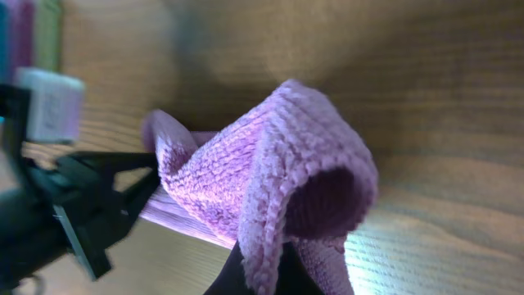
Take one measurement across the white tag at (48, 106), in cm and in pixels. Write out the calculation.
Actual span: about 4.1 cm
Opposite edges: (46, 141), (51, 72)
Span in pixels = sqrt((51 - 46)^2 + (141 - 72)^2) = 69 px
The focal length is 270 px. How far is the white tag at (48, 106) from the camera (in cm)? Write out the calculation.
Distance = focal length * actual span / span in pixels = 270 * 4.1 / 69 = 16.0 cm
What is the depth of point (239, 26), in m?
0.215
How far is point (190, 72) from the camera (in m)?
0.244
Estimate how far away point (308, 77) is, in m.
0.187
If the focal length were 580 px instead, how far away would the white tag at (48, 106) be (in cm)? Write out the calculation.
Distance = focal length * actual span / span in pixels = 580 * 4.1 / 69 = 34.5 cm
